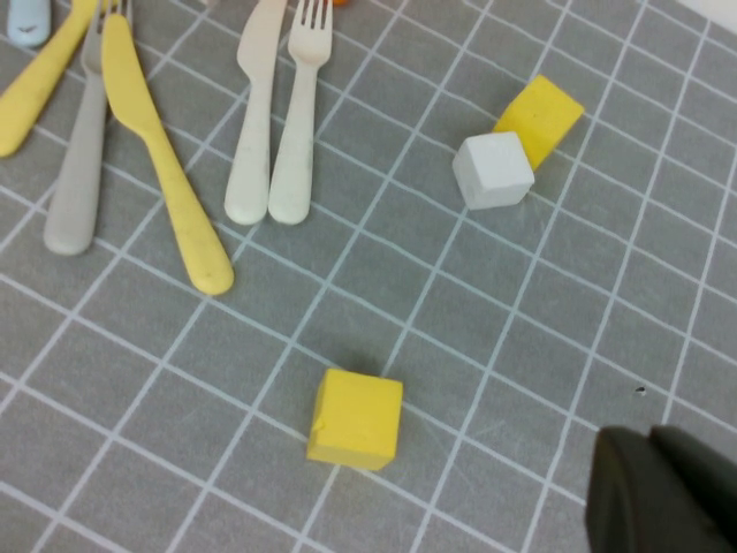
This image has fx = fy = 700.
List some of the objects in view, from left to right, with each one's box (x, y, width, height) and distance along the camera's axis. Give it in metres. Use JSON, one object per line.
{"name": "yellow utensil", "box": [0, 0, 97, 157], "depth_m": 0.370}
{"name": "white fork", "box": [44, 0, 63, 256], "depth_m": 0.347}
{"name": "yellow utensil", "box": [102, 14, 132, 281], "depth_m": 0.354}
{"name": "white knife", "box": [225, 0, 63, 225], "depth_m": 0.376}
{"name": "white fork", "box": [268, 0, 65, 225], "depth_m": 0.433}
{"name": "yellow cube", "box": [307, 369, 96, 101], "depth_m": 0.311}
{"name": "white cube", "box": [453, 132, 81, 78], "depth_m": 0.395}
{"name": "yellow cube", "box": [494, 75, 90, 96], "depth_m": 0.410}

